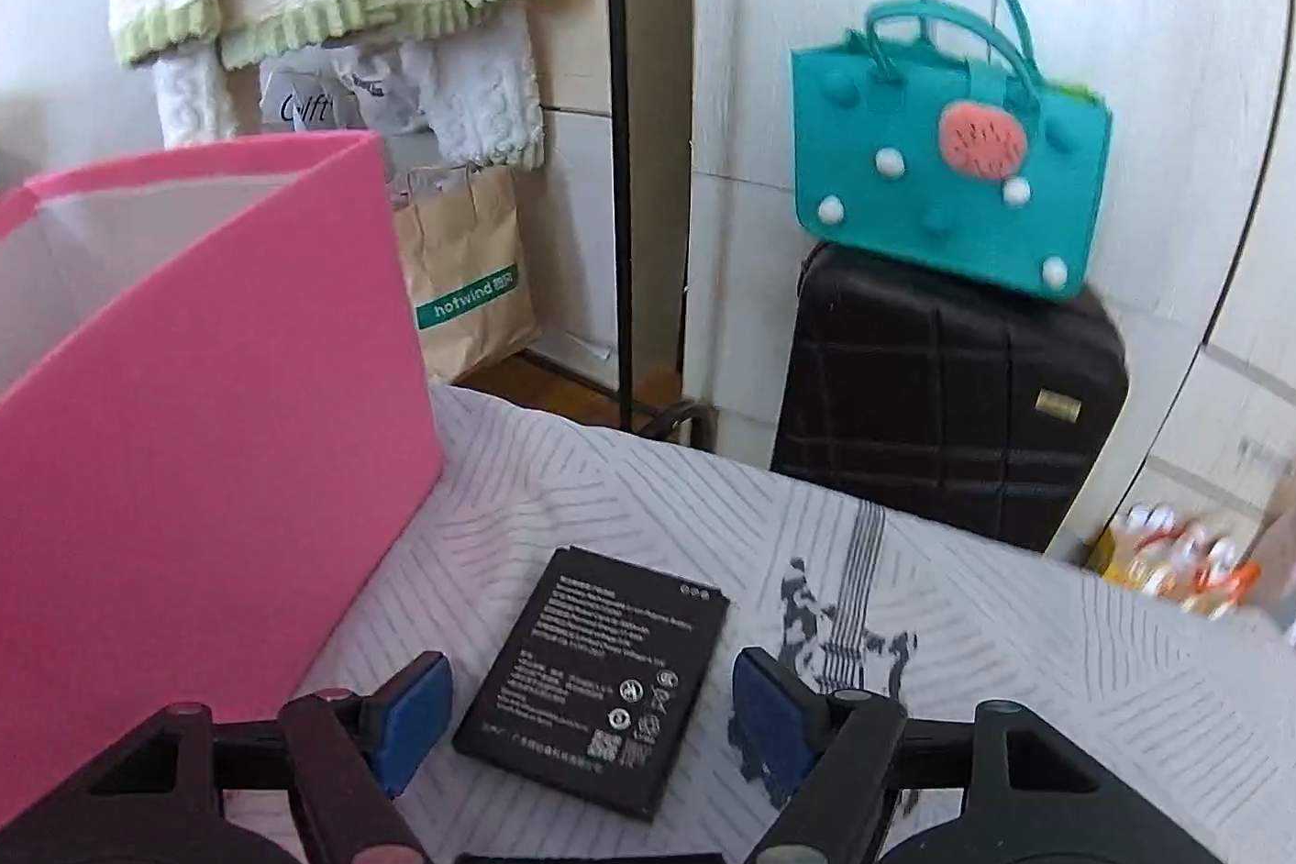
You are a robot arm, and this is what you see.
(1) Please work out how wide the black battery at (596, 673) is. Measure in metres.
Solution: Approximately 0.048 metres.
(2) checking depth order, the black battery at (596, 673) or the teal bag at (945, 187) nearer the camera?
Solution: The black battery, by the look of it.
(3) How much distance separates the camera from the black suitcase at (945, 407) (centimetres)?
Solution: Roughly 61.1 centimetres.
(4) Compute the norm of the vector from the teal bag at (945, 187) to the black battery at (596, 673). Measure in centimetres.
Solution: Just about 59.1 centimetres.
